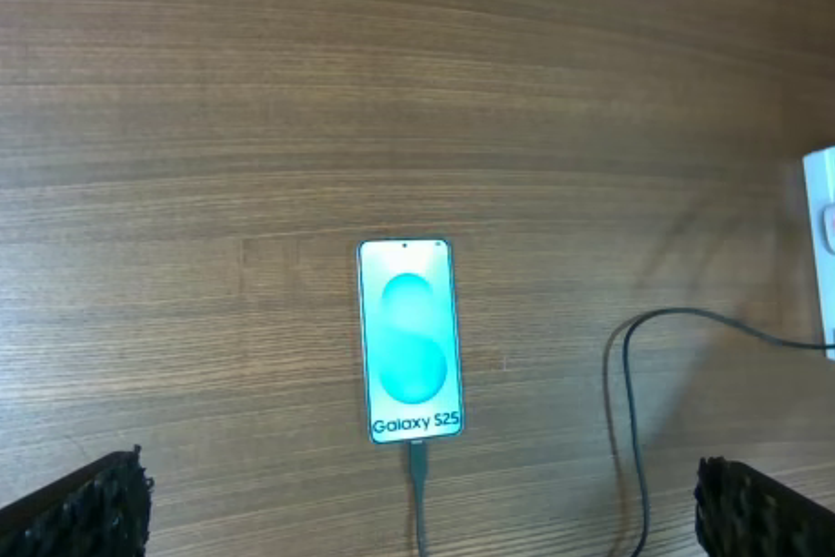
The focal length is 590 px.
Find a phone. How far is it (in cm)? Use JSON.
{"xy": [406, 266], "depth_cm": 43.6}
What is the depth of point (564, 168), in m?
0.50
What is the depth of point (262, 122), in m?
0.43
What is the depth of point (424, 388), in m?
0.43
